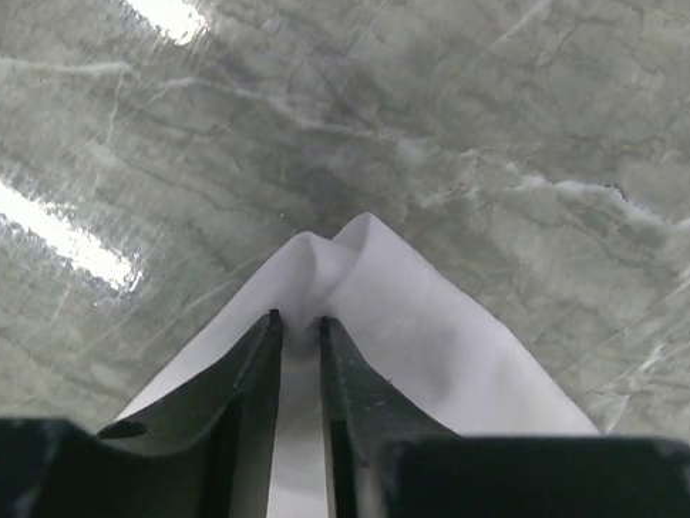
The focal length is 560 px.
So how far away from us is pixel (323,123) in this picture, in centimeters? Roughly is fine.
Depth: 14 centimeters.
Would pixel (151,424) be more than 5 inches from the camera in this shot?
Nope
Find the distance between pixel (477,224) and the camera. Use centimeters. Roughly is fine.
15 centimeters.
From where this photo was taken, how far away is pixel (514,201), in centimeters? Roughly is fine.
15 centimeters from the camera.
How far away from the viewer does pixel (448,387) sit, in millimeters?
Estimated at 167 millimeters.
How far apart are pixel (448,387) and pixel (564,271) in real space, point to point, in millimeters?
About 48 millimeters, straight-line.
